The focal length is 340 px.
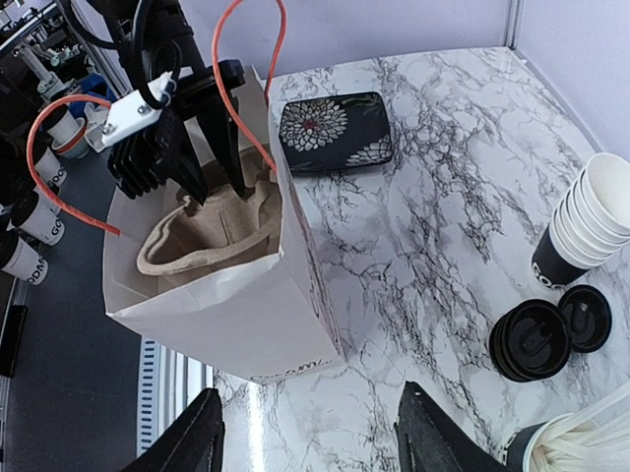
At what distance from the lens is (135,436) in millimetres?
380

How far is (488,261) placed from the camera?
1.365ft

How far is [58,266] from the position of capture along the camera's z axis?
58.1 centimetres

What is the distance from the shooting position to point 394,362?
37.8cm

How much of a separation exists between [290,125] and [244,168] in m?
0.376

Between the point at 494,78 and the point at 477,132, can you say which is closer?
the point at 477,132

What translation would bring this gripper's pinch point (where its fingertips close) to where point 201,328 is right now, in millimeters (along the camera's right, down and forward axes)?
(-69, 9, 112)

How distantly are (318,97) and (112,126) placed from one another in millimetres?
557

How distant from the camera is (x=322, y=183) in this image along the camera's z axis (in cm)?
54.2

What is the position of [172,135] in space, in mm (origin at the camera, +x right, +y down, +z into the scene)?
(-70, -52, 164)

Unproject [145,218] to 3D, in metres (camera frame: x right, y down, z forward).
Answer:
(-0.127, -0.012, 0.247)

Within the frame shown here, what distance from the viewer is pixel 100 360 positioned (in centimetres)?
45.2

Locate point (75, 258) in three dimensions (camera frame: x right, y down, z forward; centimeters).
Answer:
(-47.2, 5.0, 58.0)

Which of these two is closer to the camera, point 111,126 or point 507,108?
point 111,126

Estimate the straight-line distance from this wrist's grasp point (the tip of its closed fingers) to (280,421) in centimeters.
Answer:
32.4

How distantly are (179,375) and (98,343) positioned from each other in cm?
17.5

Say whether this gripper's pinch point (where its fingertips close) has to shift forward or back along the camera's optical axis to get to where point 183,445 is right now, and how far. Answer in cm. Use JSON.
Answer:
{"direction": "back", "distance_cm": 3.1}

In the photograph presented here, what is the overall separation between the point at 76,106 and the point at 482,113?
997 millimetres

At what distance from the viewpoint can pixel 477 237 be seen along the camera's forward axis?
1.434ft

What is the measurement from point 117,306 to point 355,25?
2.518 feet

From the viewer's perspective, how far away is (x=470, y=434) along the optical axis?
31.1cm

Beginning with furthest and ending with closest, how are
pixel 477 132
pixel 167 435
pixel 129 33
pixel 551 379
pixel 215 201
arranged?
pixel 477 132
pixel 551 379
pixel 215 201
pixel 129 33
pixel 167 435

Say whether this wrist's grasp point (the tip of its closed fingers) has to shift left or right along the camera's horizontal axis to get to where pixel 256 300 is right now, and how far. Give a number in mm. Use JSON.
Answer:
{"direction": "left", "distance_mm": 30}

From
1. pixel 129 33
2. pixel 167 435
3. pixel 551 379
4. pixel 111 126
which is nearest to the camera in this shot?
pixel 167 435

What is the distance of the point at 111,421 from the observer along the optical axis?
0.396 meters

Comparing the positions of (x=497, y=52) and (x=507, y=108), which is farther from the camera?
(x=497, y=52)

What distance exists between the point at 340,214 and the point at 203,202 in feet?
0.912
